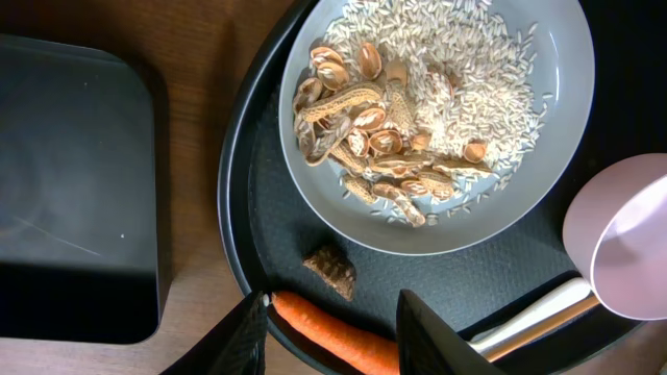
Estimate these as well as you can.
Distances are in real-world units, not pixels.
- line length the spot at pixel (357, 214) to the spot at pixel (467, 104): 9.9 cm
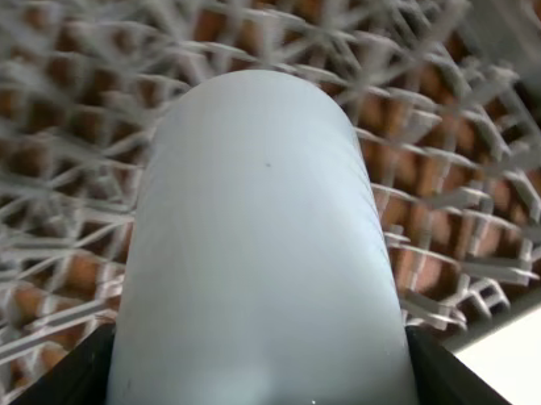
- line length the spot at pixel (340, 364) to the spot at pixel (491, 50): 33.4 cm
